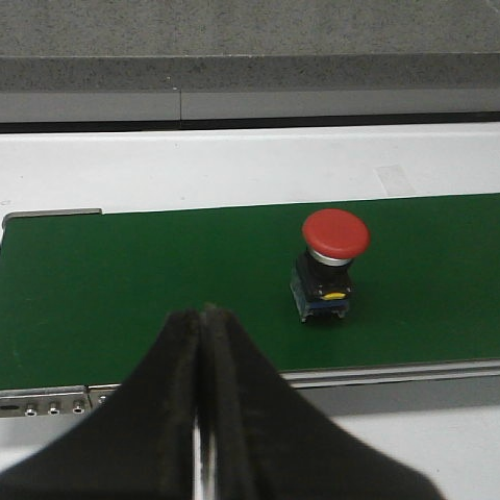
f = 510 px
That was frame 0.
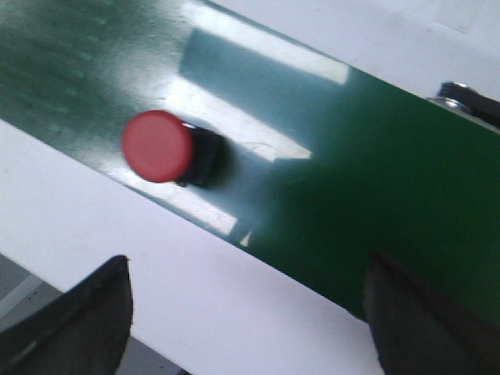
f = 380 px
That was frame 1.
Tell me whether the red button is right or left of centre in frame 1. left
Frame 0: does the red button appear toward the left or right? right
